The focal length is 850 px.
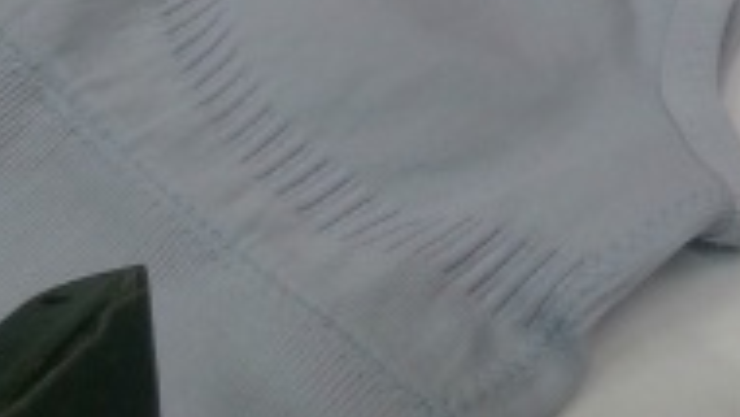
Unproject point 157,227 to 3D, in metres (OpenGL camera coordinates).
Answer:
(-0.041, -0.004, -0.170)

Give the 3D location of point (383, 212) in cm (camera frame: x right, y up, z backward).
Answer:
(0.3, -0.1, -17.1)

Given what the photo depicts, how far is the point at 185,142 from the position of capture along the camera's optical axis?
182 mm

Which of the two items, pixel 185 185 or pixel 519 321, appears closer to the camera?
pixel 519 321

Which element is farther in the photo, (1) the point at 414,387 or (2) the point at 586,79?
(2) the point at 586,79

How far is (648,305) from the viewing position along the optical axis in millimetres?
162

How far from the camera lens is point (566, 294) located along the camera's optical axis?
0.149m

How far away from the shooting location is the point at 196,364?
5.96 inches

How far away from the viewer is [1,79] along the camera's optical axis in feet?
0.625

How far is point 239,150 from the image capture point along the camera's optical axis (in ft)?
0.593

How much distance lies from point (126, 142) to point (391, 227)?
60 mm

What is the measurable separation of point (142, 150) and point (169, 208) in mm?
17

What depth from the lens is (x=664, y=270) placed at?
0.168 m

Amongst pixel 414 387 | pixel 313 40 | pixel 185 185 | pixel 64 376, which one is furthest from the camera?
pixel 313 40

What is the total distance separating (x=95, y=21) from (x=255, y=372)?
0.097 m

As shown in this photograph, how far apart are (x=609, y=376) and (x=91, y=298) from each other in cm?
10.0

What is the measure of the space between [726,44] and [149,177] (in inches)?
5.71

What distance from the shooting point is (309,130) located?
0.183 m

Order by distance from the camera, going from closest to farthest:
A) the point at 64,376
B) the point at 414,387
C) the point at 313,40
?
the point at 64,376 < the point at 414,387 < the point at 313,40

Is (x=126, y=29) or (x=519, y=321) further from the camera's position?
(x=126, y=29)

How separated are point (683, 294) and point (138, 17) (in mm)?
136

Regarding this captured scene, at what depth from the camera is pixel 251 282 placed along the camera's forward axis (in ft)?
0.525

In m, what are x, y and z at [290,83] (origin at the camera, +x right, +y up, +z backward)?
(-0.017, 0.027, -0.190)
